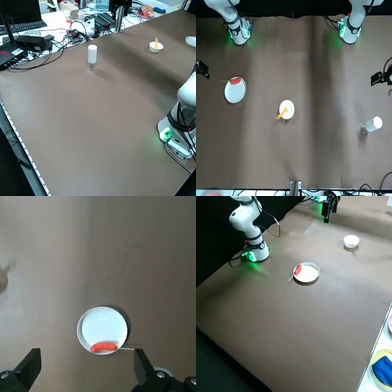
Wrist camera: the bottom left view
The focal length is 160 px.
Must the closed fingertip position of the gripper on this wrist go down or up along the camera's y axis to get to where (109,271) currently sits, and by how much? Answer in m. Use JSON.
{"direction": "up", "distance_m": 0.136}

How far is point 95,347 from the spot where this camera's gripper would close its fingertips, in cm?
44.4

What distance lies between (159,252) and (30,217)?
0.469 m

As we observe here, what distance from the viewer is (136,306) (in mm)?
580

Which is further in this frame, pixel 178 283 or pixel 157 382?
pixel 178 283

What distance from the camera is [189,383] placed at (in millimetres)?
88

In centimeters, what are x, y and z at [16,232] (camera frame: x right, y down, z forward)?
(-29.1, -22.1, 56.0)

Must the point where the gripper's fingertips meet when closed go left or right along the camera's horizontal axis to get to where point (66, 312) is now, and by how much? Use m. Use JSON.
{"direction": "left", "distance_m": 0.109}

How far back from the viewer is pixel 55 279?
0.577 metres

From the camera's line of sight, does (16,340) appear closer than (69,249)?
No

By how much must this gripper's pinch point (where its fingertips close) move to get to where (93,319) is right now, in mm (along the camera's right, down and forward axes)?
(-8, 39, 431)

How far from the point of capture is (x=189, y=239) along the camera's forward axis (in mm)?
547

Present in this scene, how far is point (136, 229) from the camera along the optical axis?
1.798ft

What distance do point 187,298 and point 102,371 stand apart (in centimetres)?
42.4

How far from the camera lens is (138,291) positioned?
0.574m

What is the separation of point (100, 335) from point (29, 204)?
0.529m

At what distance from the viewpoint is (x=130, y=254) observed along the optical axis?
1.834 ft

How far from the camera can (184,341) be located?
591mm

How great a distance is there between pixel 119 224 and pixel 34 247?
1.031ft

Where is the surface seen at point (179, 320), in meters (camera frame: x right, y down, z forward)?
(0.302, 0.096, 0.582)

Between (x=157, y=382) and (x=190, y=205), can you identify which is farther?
(x=190, y=205)

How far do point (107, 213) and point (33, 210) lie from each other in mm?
261

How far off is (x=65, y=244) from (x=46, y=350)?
1.341 ft

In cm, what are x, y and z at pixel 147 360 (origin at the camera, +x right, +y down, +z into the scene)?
(3.6, 4.8, 11.5)

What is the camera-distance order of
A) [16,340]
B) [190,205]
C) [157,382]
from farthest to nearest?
[16,340] > [190,205] > [157,382]

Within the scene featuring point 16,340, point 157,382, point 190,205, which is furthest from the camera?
point 16,340

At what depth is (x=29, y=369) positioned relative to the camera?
11.6 centimetres
